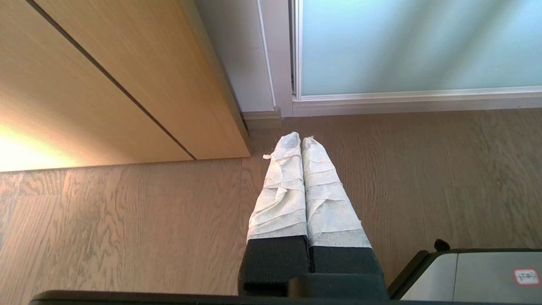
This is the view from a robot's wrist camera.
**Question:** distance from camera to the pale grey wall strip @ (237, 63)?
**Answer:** Around 563 mm

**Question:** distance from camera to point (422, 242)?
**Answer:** Around 666 mm

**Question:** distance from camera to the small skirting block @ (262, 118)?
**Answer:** Around 760 mm

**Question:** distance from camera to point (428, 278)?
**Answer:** Around 413 mm

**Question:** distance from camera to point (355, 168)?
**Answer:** Around 740 mm

